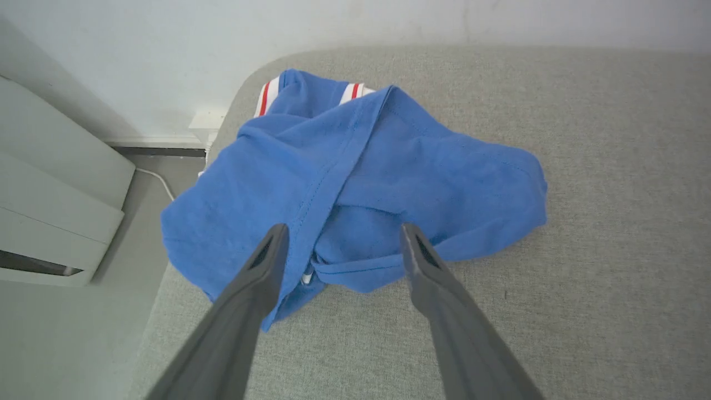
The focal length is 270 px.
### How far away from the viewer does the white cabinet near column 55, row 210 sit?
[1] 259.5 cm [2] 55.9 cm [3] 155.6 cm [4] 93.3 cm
[2] 55.9 cm

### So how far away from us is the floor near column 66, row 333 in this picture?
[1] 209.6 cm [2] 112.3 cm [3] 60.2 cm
[3] 60.2 cm

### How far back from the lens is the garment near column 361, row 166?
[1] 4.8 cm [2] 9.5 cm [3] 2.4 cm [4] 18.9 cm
[4] 18.9 cm

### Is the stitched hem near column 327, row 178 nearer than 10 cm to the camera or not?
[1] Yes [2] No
[2] No

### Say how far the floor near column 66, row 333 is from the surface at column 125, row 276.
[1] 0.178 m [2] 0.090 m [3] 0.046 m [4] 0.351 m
[1] 0.178 m

